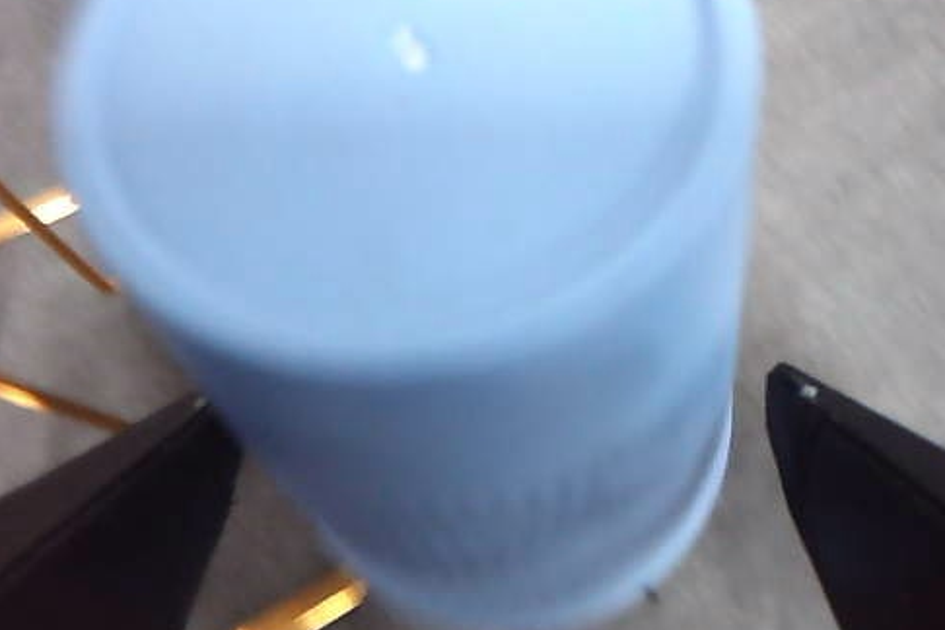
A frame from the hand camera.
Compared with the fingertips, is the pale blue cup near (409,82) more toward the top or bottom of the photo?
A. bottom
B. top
B
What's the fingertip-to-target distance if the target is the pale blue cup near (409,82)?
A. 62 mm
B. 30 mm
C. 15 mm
A
